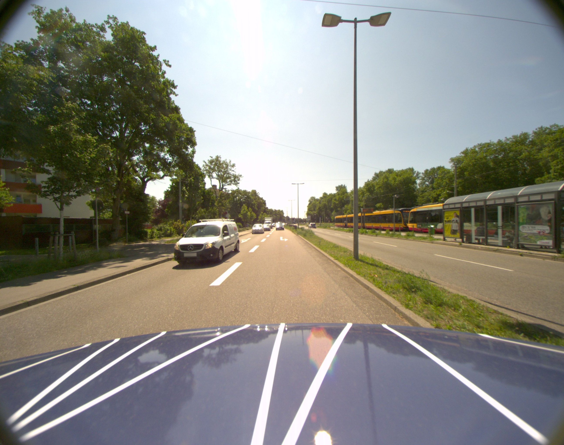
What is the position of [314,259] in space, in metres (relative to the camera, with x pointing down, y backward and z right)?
(1.50, -8.61, 1.37)

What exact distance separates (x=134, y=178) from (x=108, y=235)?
17.9ft

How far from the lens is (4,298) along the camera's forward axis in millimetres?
4678

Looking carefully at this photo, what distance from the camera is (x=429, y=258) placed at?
8796mm

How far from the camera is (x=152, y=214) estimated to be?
64.3 ft

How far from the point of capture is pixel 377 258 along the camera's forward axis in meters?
8.77

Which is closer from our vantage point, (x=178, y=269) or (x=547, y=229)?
(x=178, y=269)

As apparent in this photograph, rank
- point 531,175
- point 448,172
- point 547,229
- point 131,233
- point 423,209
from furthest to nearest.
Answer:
point 448,172, point 531,175, point 423,209, point 131,233, point 547,229

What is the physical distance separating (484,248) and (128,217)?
86.3ft

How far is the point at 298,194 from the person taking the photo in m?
36.3

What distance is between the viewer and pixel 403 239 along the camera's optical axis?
1693cm

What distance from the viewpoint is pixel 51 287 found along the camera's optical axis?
18.0 ft

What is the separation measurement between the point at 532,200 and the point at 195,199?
21.7 m

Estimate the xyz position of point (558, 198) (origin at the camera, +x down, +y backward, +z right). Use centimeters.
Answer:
(-105, -789, 1099)

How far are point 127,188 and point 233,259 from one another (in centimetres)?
1568

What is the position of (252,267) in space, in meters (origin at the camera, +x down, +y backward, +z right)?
(1.64, -7.65, -1.19)

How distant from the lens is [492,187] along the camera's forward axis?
49.8 metres

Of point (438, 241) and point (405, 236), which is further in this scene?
point (405, 236)

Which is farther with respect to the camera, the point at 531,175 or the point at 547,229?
the point at 531,175

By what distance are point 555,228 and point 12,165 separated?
48.0 meters

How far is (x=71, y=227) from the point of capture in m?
17.9

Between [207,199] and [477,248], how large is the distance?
3726 cm

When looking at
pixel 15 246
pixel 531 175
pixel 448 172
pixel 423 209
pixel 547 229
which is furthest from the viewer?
pixel 448 172
